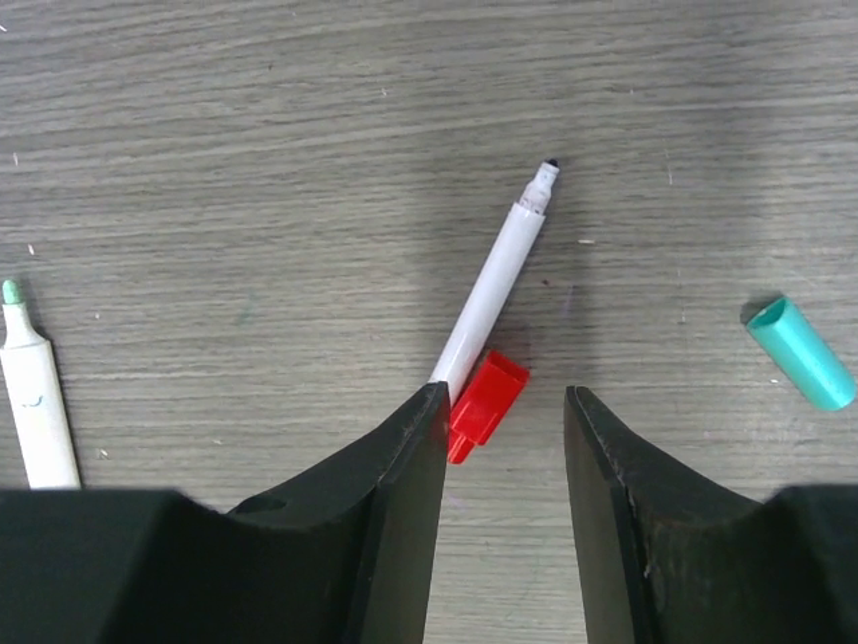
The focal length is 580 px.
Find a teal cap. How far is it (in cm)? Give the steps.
Location: (779, 328)
Endpoints: (764, 309), (845, 406)
Apparent size = sqrt((845 - 764)**2 + (406 - 309)**2) = 126 px
True size ~ 3.2 cm
Depth = focal length * true size / apparent size = 580 * 3.2 / 126 = 14.7 cm
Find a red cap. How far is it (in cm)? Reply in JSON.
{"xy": [499, 379], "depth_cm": 15.8}
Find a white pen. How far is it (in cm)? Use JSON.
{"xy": [26, 352], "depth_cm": 18.1}
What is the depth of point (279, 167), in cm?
16.1
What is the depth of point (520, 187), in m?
0.154
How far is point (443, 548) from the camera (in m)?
0.188
